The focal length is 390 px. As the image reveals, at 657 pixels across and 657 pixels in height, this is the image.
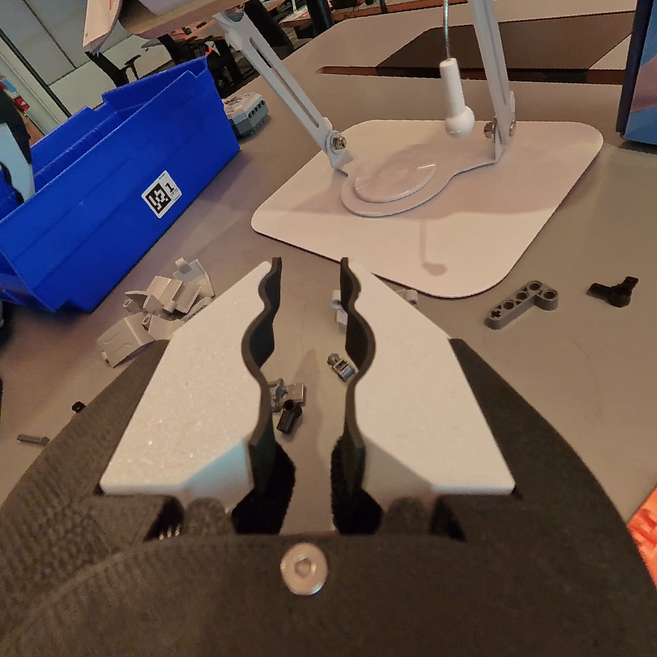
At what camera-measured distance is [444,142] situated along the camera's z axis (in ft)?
0.977

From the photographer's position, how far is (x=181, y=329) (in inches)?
3.74

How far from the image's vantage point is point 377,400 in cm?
8.0

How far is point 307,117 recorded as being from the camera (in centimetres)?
29.8

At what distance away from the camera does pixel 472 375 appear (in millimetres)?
87

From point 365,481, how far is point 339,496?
10.3 cm

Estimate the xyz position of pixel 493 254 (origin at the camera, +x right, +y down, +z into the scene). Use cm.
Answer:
(9.1, -4.3, 22.0)

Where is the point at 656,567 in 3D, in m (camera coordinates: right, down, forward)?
(0.097, 0.070, 0.127)

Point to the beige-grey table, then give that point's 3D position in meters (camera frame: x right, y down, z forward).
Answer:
(599, 363), at (0.111, 0.013, 0.169)

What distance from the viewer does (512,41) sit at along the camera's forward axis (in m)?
0.372

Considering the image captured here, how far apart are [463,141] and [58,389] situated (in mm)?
362

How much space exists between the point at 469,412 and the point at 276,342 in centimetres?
17.5

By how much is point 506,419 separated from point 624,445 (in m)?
0.105

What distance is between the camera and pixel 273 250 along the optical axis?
11.94 inches

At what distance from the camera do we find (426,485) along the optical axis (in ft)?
0.218
